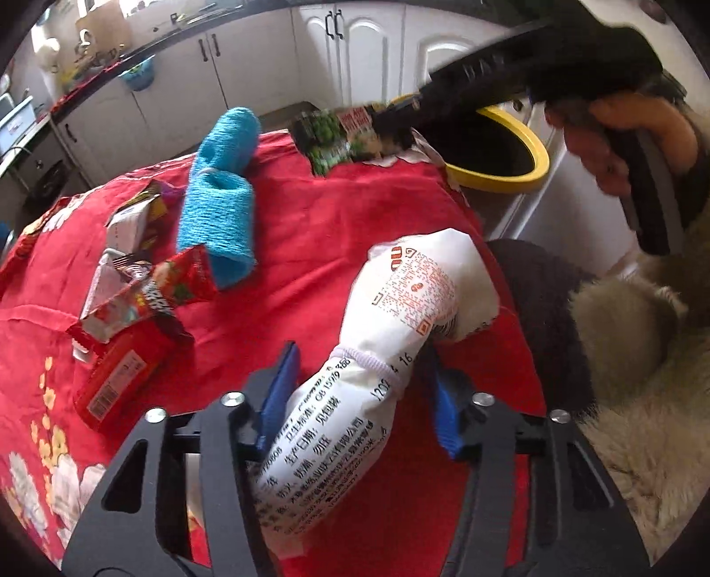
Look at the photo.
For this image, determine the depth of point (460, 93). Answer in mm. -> 97
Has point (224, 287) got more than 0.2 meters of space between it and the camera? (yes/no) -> no
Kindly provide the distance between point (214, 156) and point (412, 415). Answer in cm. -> 21.2
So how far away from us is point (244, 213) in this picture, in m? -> 0.154
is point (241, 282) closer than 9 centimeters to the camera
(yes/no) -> no
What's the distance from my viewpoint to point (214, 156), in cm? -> 17.1
